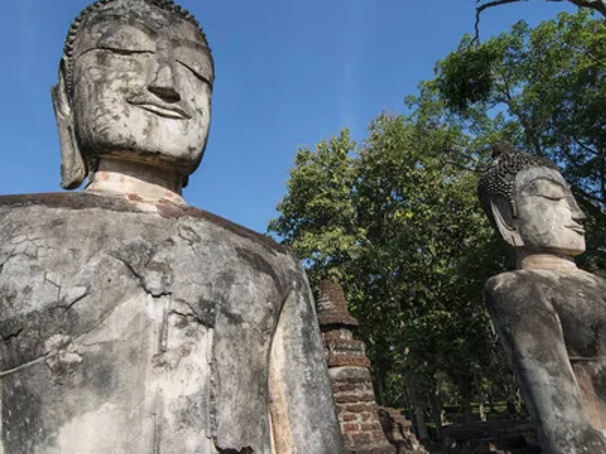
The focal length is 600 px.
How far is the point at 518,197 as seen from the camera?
13.6 ft

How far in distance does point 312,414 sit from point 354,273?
1503cm

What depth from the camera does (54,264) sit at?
1.74 meters

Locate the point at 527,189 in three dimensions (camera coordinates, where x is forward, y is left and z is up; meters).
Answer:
(4.12, -1.51, 0.26)

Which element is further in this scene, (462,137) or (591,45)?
(462,137)

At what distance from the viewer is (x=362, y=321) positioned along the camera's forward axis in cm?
1794

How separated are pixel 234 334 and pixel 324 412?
46 cm

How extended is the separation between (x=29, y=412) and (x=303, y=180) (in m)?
16.2

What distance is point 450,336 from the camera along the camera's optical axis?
17943 mm

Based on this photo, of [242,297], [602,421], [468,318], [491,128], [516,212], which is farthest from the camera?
[468,318]

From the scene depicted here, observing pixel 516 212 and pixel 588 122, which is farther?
pixel 588 122

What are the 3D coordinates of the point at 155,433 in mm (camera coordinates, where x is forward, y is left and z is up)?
(1641, 404, -563)

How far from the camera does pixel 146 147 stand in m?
2.13

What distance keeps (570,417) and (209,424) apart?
89.6 inches

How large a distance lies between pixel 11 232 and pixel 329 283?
6090 mm

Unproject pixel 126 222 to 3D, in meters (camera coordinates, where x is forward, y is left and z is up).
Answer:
(1.91, 0.57, 0.01)

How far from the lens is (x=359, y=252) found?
1634 centimetres

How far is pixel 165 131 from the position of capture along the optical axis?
2.17m

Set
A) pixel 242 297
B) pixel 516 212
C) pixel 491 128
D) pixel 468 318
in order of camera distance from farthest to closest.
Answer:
pixel 468 318 → pixel 491 128 → pixel 516 212 → pixel 242 297

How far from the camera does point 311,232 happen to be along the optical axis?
16777 mm

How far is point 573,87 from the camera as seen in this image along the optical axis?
41.0ft

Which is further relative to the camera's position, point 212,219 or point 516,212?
point 516,212

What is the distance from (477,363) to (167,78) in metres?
20.9
